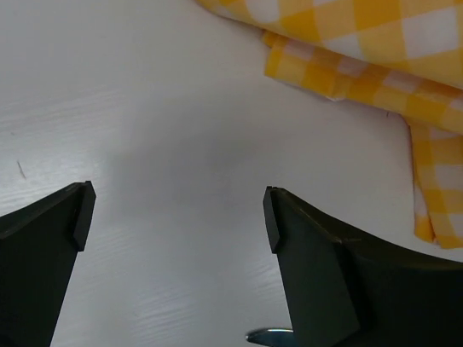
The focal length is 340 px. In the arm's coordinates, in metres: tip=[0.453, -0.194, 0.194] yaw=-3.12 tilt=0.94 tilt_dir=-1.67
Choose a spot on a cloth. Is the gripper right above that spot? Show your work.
Cloth: at (361, 24)
Spot straight below the gripper: (155, 180)
Offset right in the image ≈ 0.135 m
Offset up in the image ≈ 0.113 m
Image right, in the arm's axes = (cos(yaw), sin(yaw)) = (cos(-3.12), sin(-3.12)) = (-1.000, -0.022)
Image up, in the arm's axes = (-sin(yaw), cos(yaw)) = (0.022, -1.000)
Move = offset right × image right + offset up × image up = 0.135 × (-1.000, -0.022) + 0.113 × (0.022, -1.000) = (-0.133, -0.116) m
Goal = tip + move = (0.453, -0.194) + (-0.133, -0.116) = (0.320, -0.310) m
Distance to move = √((-0.133)² + (-0.116)²) = 0.176 m
Lined up (within 0.02 m)? 0.176 ≥ 0.02, so no
